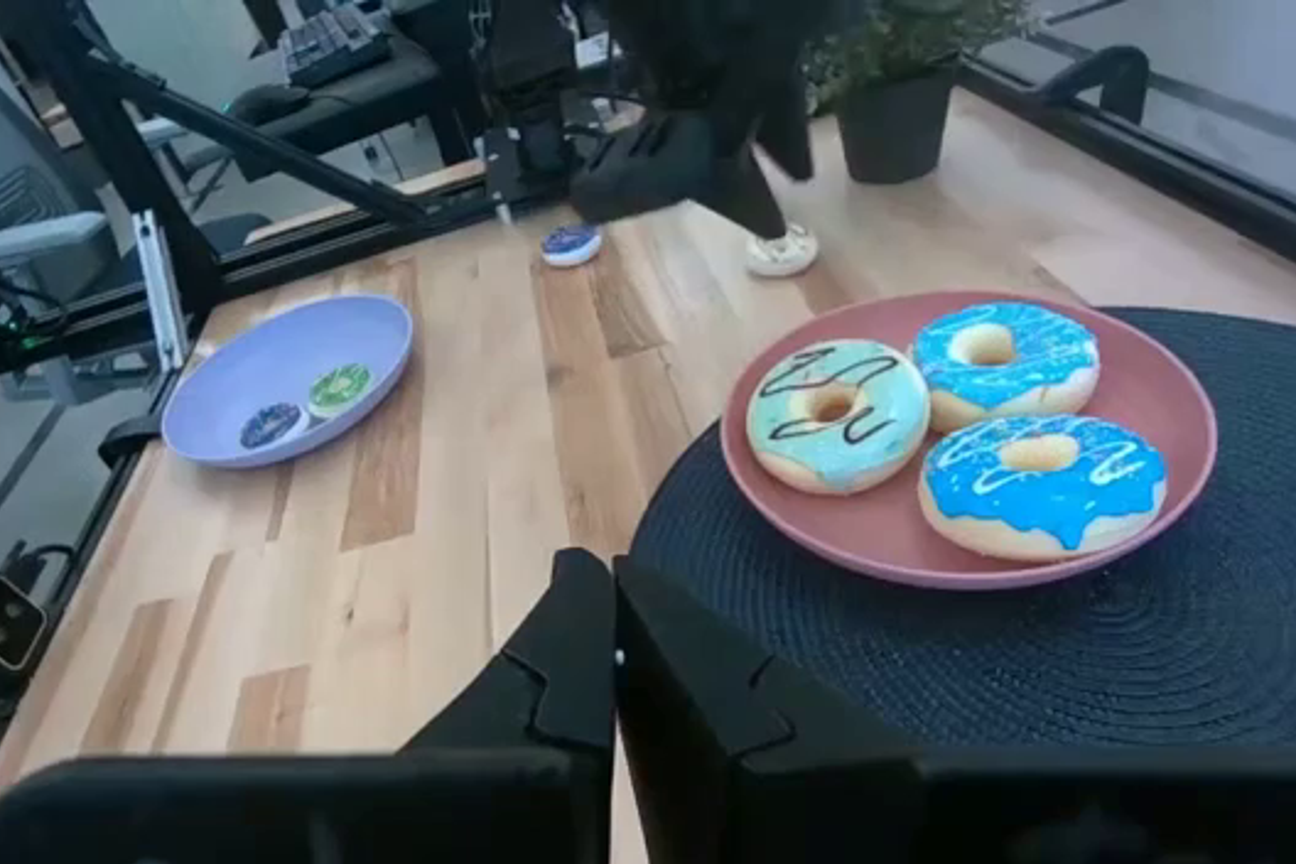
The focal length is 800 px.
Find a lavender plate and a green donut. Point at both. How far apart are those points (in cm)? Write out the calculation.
Lavender plate: at (352, 330), depth ≈ 62.6 cm
Green donut: at (342, 384), depth ≈ 56.2 cm
Gap in the image plane ≈ 4.8 cm
Depth gap = 62.6 − 56.2 = 6.4 cm
Total distance = √(gap in the image plane² + depth gap²) = √(4.8² + 6.4²) = 8.0 cm
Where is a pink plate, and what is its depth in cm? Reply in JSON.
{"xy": [865, 528], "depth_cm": 34.2}
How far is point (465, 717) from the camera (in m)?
0.063
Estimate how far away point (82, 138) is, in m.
0.689
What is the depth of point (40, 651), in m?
0.453
